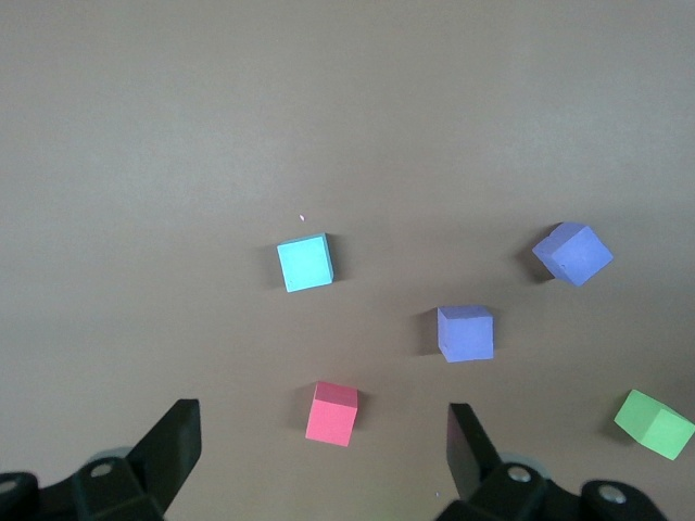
the point at <123, 266> z distance from camera (inches) ... 23.2
the point at <641, 137> z distance from camera (inches) ... 22.6
the point at <119, 366> z distance from camera (inches) ... 24.1
the point at <677, 381> z distance from camera (inches) ... 25.2
the point at <376, 230> z distance from camera (inches) ... 23.2
the point at <95, 388> z distance from camera (inches) ... 24.3
the point at <179, 72> distance to camera (inches) ... 21.5
the point at <95, 388> to the point at <119, 366> straight line (inches) ... 2.1
